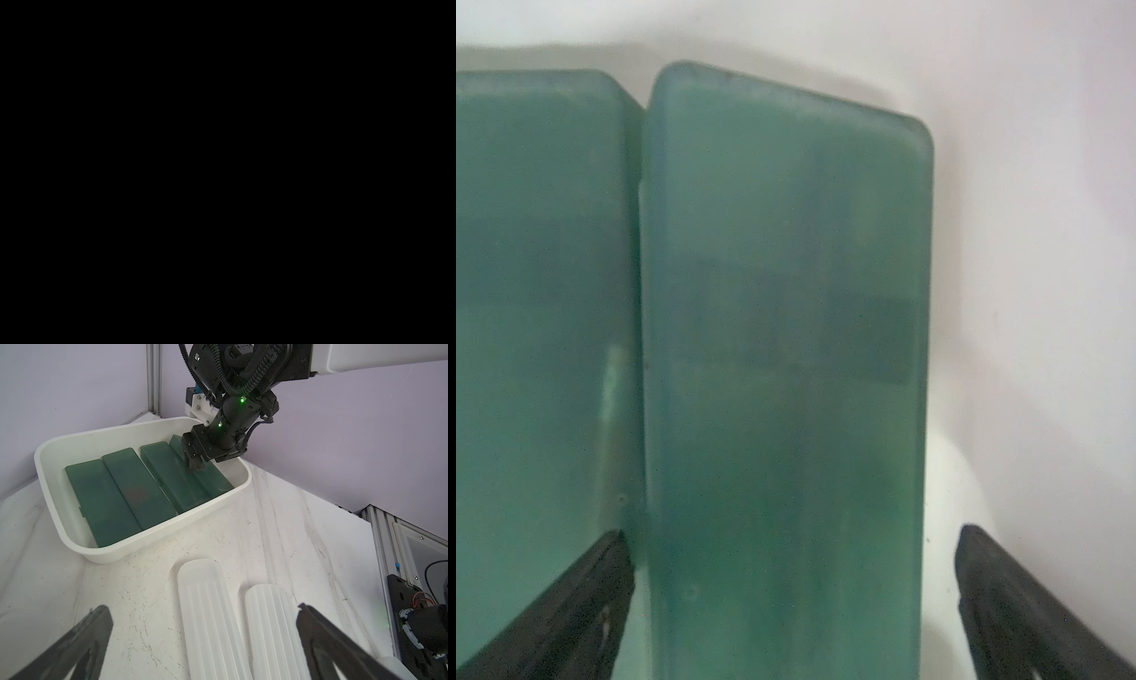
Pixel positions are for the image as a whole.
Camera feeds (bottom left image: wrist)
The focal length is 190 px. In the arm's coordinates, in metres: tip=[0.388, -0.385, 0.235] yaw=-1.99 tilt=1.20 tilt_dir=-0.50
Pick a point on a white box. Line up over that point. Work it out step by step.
White box: pixel (147, 535)
Spot straight below the gripper: (177, 660)
Error right in the image ~ -0.062 m
Error up in the image ~ 0.130 m
Image right, in the arm's axes = (cos(yaw), sin(yaw)) = (cos(-1.99), sin(-1.99)) = (-0.407, -0.913)
Image up, in the arm's axes = (-sin(yaw), cos(yaw)) = (0.913, -0.407)
Move = error right * image right + error up * image up = -0.062 * (-0.407, -0.913) + 0.130 * (0.913, -0.407) = (0.144, 0.004) m
New position = tip + move = (0.388, -0.385) + (0.144, 0.004) = (0.532, -0.381) m
Length of the move = sqrt(0.144**2 + 0.004**2) = 0.144 m
Lined up already (within 0.02 m)? 0.144 >= 0.02, so no
